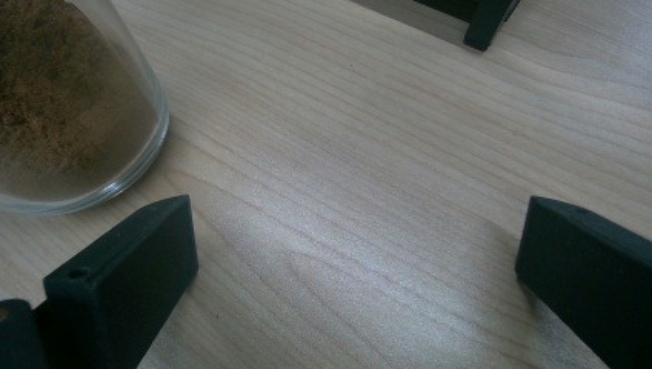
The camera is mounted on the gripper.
**Question:** Tell me the distance from the camera to the rack leg at (488,26). In inches, please. Just the number.
**Answer:** 5.9

**Question:** From where the camera is, is point (208,309) the more distant one compared to point (406,33)? (Y/N)
**Answer:** N

**Question:** How far from the camera would you say point (465,174) is (inches)? Just the number.
**Answer:** 5.3

**Question:** Can you tell how far point (492,49) is from the camera (inches)? Just the number.
**Answer:** 6.4

